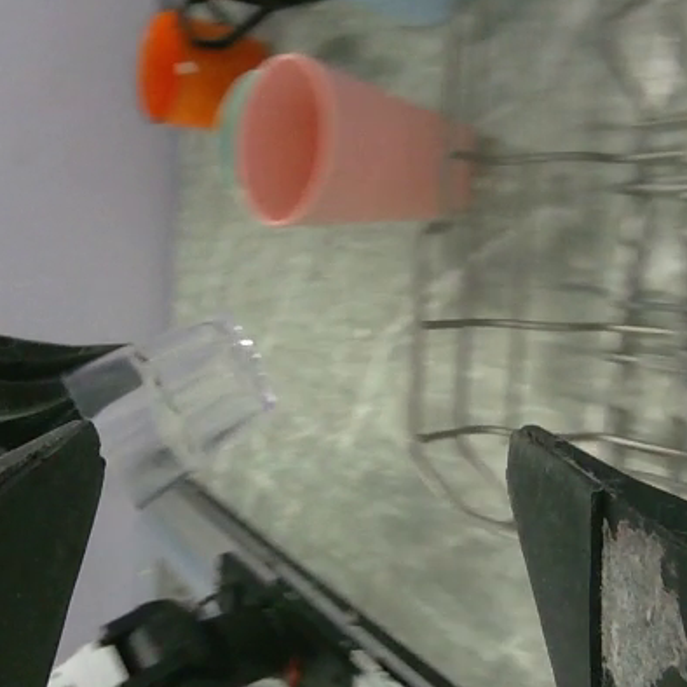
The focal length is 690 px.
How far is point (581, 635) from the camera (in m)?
0.11
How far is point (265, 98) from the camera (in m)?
0.38
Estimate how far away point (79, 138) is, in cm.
68.4
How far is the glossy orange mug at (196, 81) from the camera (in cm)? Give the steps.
Physical size ~ 8.4 cm
Opposite edges: (185, 127), (211, 22)
Size in the image = sqrt((211 - 185)**2 + (127 - 22)**2) = 108 px
Distance = focal length * physical size / size in the image = 690 * 8.4 / 108 = 53.7 cm
